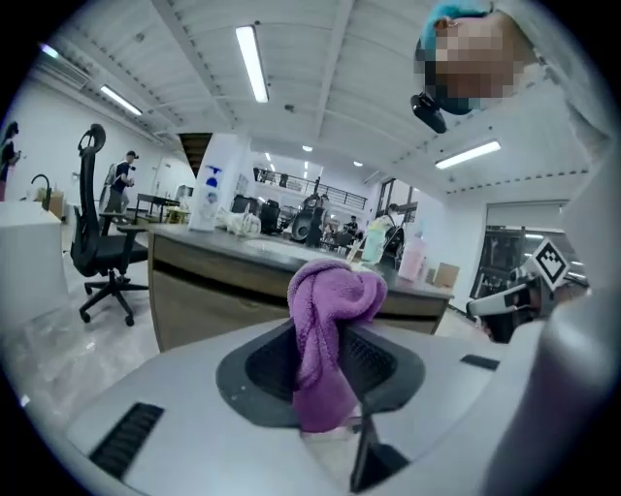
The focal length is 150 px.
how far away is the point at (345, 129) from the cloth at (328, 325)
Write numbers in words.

One hundred twenty-six inches.

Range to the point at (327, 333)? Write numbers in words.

Three inches.

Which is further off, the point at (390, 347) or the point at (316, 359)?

The point at (316, 359).

